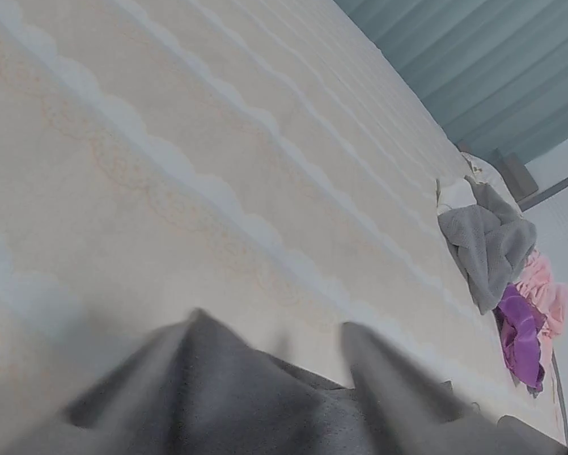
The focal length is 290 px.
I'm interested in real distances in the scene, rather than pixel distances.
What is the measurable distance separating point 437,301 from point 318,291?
0.564 feet

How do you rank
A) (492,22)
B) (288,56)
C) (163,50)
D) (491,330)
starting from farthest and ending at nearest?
(492,22)
(491,330)
(288,56)
(163,50)

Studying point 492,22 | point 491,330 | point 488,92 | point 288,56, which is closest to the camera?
point 288,56

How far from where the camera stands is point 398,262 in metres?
0.235

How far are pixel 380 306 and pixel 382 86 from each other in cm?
54.1

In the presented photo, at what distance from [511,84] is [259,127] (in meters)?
1.652

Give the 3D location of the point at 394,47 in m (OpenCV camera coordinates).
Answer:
(0.545, -0.844, 1.200)

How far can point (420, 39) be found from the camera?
1141 mm

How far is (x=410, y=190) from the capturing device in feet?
1.129

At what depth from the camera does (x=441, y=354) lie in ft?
0.741

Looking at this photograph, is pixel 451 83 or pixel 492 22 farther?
pixel 451 83

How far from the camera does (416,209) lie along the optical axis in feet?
1.080

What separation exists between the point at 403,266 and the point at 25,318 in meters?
0.242

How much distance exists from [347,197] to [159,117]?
14.6 centimetres

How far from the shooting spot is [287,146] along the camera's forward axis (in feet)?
0.622

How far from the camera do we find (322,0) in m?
0.672

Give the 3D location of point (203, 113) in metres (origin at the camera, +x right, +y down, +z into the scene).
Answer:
(-0.043, -0.060, 0.146)

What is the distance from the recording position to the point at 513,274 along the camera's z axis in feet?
1.236

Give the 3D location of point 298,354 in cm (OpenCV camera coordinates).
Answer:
(0.7, 5.6, 12.6)

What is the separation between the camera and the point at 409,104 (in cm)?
74.4

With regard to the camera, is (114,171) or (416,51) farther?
(416,51)

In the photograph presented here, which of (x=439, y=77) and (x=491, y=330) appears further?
(x=439, y=77)

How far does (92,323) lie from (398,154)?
394 mm
